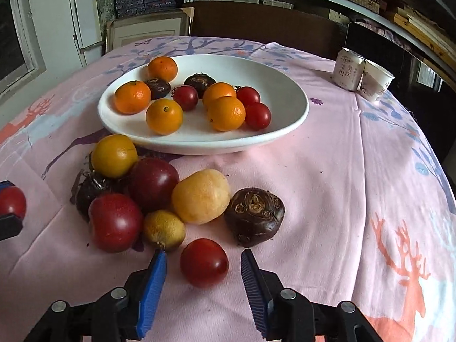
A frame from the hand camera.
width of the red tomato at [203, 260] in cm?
About 2.8cm

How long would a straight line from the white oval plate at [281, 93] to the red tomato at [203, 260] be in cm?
About 24.0cm

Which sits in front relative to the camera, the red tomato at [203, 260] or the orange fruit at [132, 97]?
The red tomato

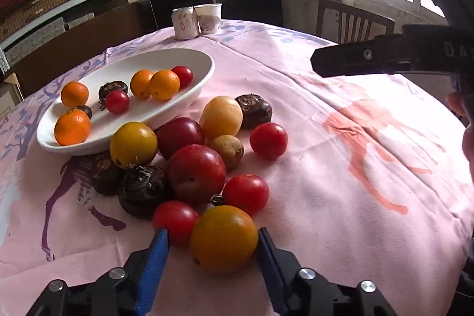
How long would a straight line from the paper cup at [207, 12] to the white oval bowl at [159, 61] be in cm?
About 26.2cm

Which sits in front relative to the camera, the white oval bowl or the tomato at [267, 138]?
The tomato

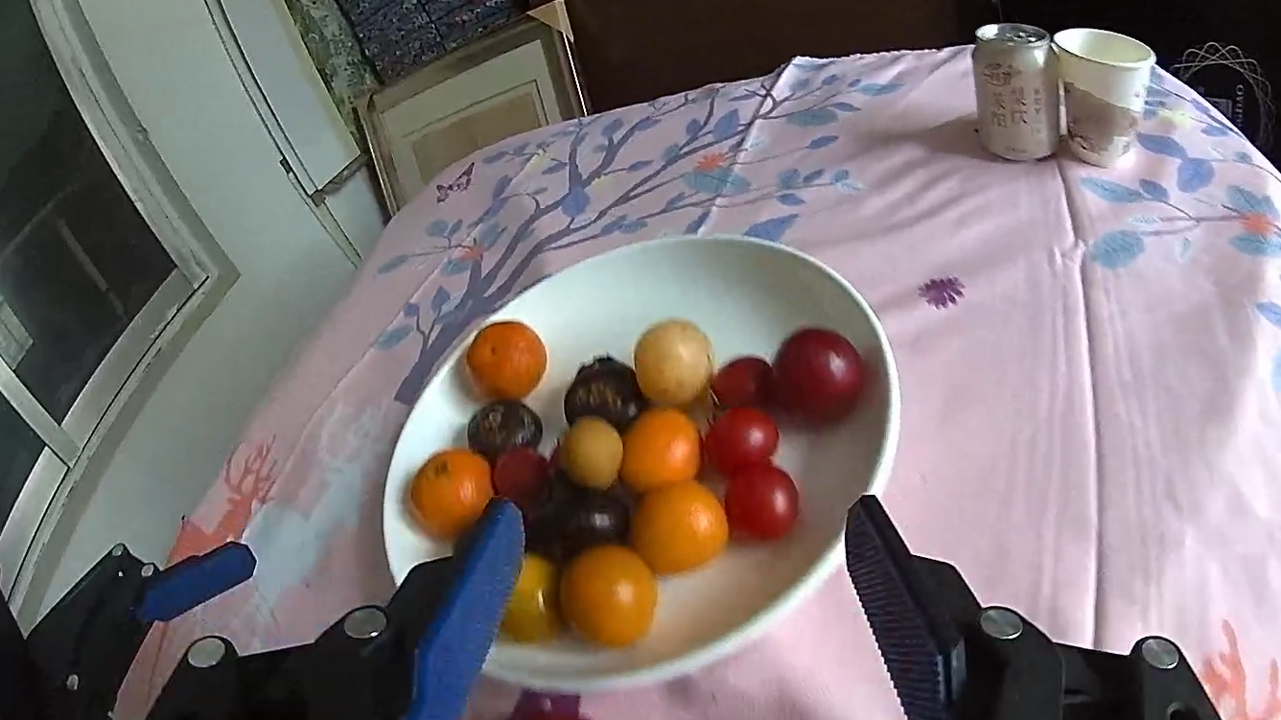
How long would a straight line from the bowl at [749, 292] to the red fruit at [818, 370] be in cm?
About 9.2cm

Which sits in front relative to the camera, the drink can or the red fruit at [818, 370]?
The red fruit

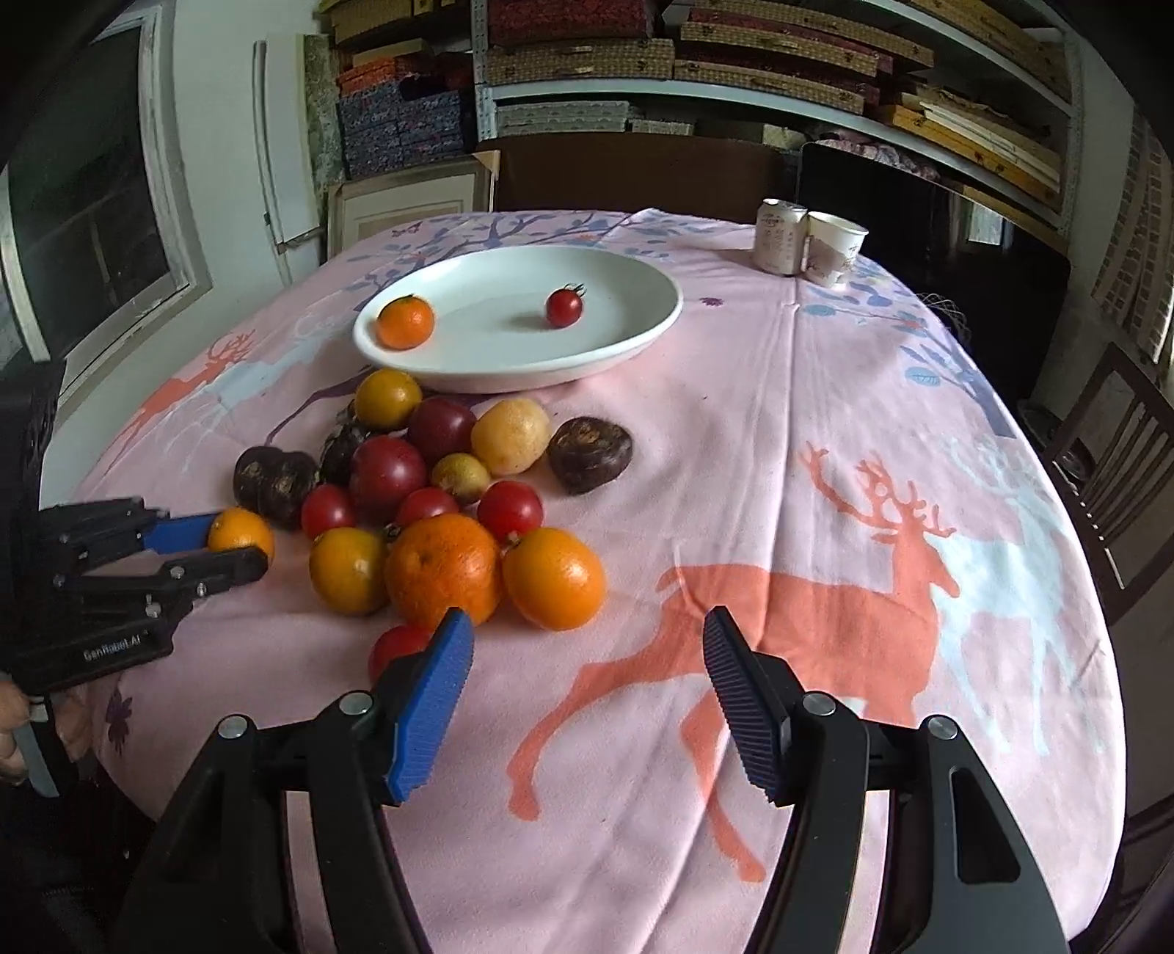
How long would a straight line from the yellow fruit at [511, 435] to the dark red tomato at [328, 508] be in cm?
About 9.6cm

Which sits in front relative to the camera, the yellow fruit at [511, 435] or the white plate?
The yellow fruit

